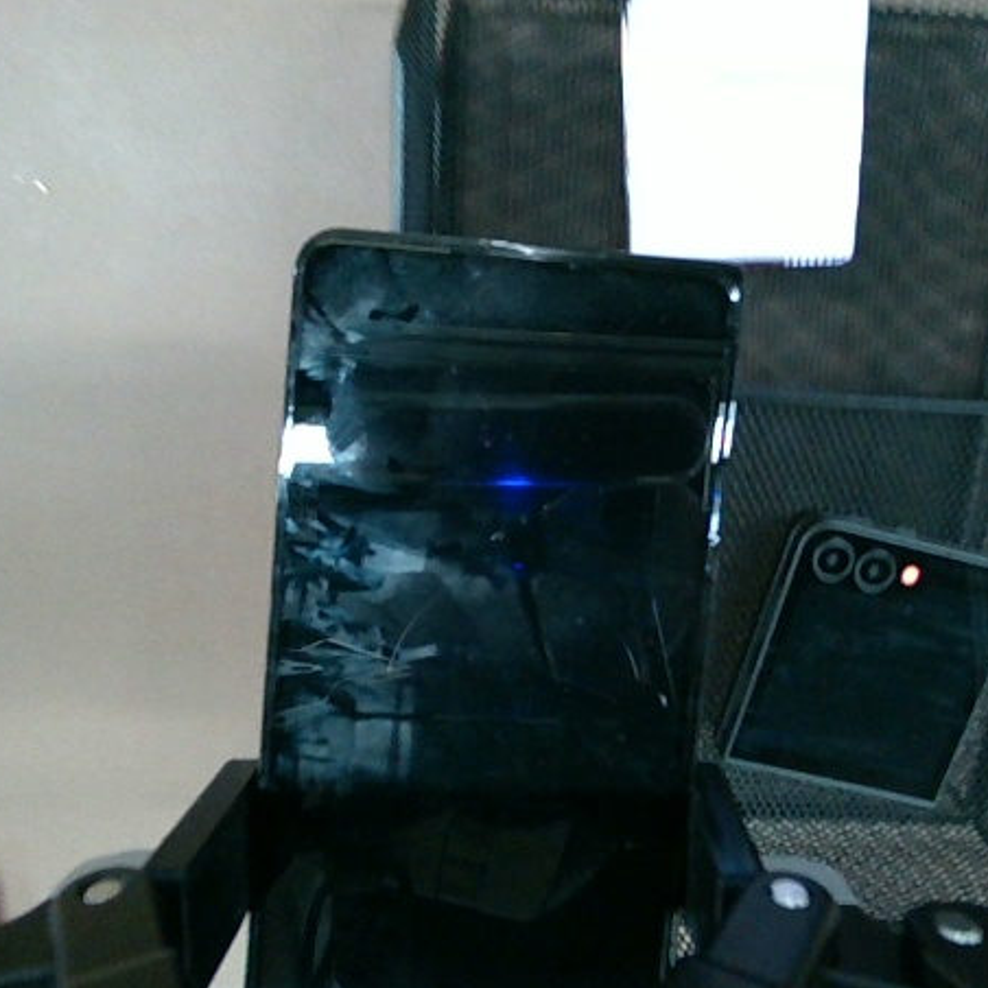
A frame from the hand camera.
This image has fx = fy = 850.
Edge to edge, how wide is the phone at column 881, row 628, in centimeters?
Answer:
7.2
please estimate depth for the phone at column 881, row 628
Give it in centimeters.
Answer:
25.2
